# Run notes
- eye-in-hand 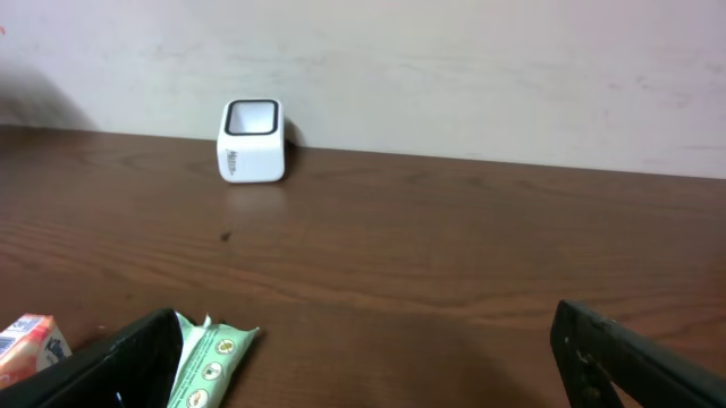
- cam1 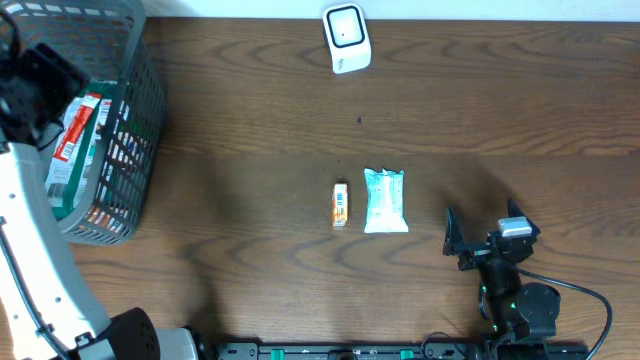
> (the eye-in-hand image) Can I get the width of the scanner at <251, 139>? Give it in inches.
Something like 3.4 in.
